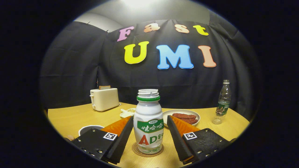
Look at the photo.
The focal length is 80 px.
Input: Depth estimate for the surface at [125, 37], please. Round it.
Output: 78 cm
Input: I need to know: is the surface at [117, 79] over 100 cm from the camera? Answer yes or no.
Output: no
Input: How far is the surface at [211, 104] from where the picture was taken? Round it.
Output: 55 cm
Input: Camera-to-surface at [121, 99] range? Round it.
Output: 83 cm
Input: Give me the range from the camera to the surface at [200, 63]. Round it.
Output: 56 cm
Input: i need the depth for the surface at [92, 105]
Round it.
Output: 43 cm
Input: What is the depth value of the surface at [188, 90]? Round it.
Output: 62 cm
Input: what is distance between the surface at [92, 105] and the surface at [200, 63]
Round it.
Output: 98 cm
